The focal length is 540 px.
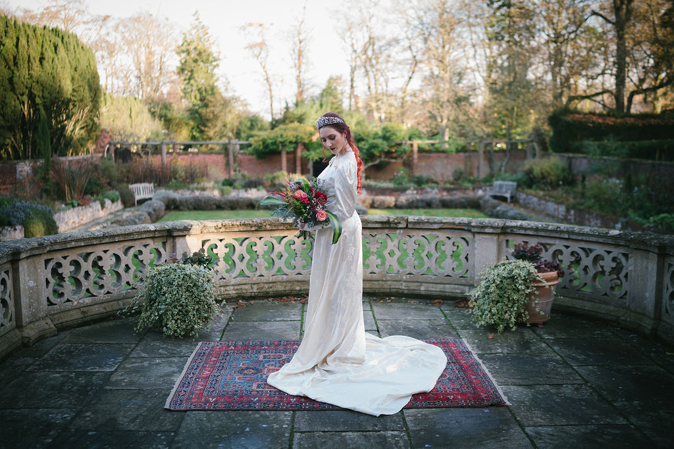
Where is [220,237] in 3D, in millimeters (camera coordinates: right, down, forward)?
(-1312, 148, 6031)

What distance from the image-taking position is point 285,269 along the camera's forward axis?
6.26 meters

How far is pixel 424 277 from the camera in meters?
6.23

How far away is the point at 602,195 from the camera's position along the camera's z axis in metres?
14.9

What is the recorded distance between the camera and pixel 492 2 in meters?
27.4

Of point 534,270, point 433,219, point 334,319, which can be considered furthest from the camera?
point 433,219

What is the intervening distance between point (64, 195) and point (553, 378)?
14423 millimetres

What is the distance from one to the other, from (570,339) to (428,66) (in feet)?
90.1

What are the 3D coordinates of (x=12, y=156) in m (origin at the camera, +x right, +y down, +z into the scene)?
(-7.69, -1.62, 12.70)

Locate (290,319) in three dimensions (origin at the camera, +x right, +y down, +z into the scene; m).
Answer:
(-0.47, 0.97, 5.47)

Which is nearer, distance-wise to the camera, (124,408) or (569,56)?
(124,408)

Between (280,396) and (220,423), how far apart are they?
503 mm

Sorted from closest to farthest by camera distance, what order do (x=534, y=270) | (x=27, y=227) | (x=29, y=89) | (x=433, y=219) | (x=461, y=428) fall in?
1. (x=461, y=428)
2. (x=534, y=270)
3. (x=433, y=219)
4. (x=27, y=227)
5. (x=29, y=89)

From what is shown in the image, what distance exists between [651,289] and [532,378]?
1.73 m

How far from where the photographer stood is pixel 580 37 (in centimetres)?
2322

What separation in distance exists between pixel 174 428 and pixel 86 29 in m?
24.8

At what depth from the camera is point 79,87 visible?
16.8 meters

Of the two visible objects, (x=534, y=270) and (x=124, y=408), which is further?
(x=534, y=270)

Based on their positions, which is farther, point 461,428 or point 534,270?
point 534,270

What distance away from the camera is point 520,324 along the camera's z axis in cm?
525

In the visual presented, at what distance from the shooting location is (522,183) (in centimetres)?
2078

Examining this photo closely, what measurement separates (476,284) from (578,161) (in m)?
15.5

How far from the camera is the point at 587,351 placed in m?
4.61
